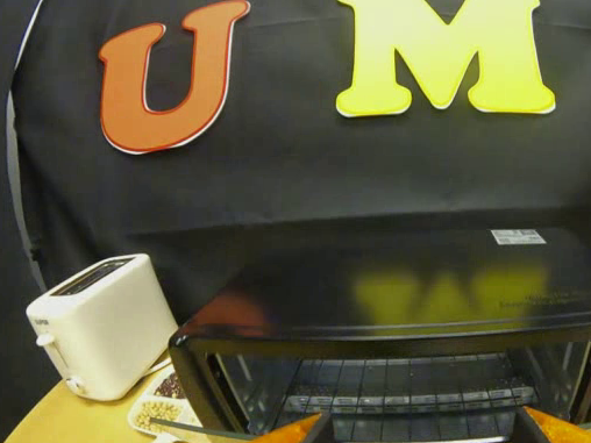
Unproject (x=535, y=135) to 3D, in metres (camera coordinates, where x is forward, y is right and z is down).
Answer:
(0.442, 0.331, -0.155)

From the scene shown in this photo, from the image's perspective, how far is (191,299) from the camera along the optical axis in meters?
0.623

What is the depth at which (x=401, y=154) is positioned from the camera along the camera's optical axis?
1.641ft

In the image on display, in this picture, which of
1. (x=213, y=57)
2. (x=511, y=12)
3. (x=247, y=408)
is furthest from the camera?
(x=213, y=57)

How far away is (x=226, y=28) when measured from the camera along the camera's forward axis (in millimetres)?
544

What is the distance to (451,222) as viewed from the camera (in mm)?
491

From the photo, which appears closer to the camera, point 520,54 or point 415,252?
point 415,252

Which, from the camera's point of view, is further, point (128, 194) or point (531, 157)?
point (128, 194)

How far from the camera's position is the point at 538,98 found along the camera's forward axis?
0.434 metres

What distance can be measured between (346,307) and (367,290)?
0.028 meters

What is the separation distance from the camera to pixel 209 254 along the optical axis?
1.954 ft

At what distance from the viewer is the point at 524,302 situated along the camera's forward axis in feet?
0.576

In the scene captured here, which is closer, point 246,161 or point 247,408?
point 247,408

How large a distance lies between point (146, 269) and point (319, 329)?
1.390 ft

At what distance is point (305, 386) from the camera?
0.322 m

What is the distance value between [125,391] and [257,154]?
0.415 metres

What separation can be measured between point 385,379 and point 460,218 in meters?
0.294

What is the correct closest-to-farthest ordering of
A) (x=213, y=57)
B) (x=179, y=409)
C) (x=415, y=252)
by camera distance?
(x=415, y=252), (x=179, y=409), (x=213, y=57)

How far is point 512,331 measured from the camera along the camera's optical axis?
5.94 inches

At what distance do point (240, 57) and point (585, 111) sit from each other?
54.2 centimetres

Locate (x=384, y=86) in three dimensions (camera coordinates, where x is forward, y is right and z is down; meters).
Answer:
(0.496, 0.112, -0.223)

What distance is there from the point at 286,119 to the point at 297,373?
1.281 feet

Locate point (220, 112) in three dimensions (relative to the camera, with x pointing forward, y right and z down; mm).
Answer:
(560, -128, -192)
